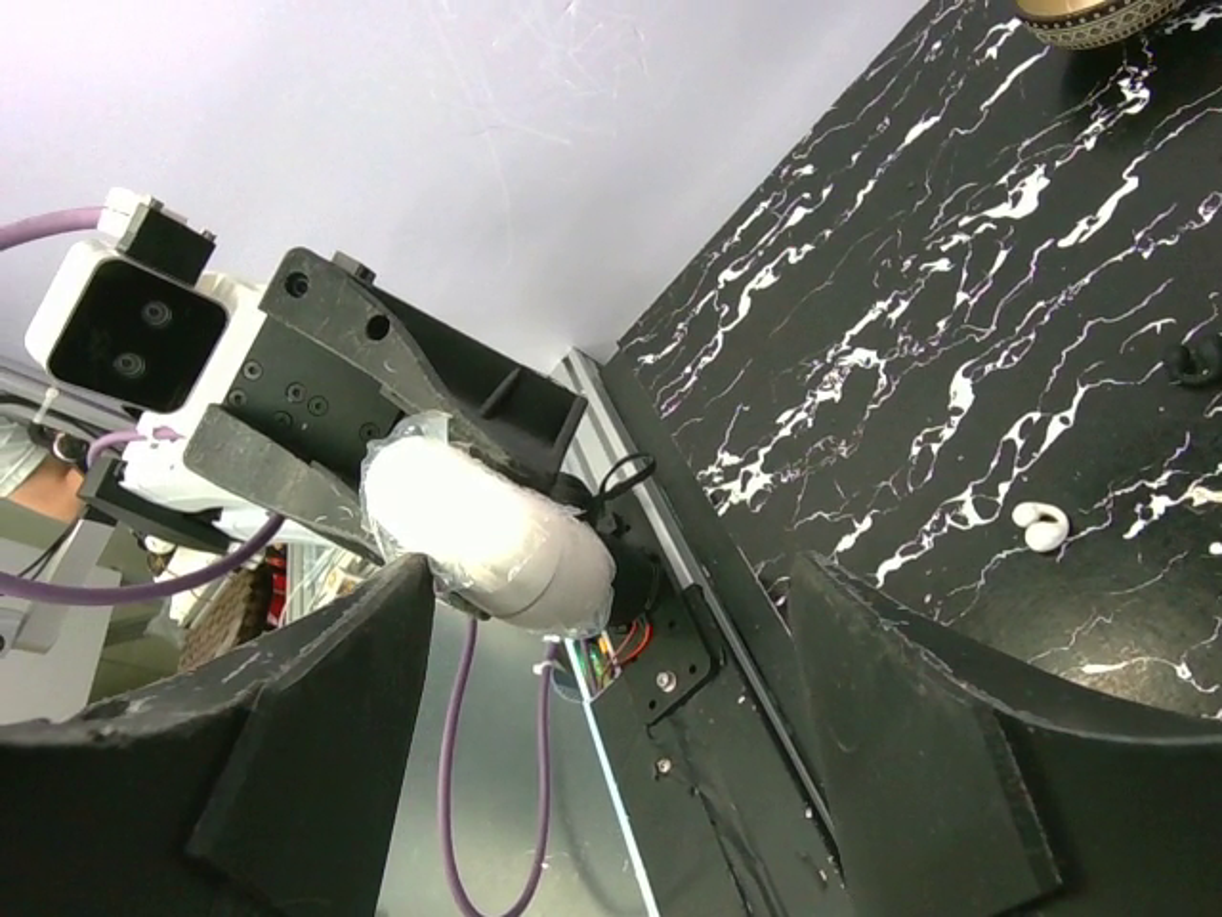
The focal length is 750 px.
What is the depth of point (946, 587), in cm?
41.1
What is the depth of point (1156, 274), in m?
0.398
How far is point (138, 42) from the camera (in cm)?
51.9
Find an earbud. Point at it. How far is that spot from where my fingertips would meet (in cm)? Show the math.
Where the fingertips would meet: at (609, 564), depth ≈ 14.9 cm
Earbud: at (1045, 524), depth ≈ 38.6 cm
Forward = object depth − fingertip depth = 38.6 − 14.9 = 23.7 cm
Right of the fingertips ≈ 22.4 cm
Down from the fingertips ≈ 1.1 cm
Distance = √(forward² + right² + down²) = √(23.7² + 22.4² + 1.1²) = 32.6 cm
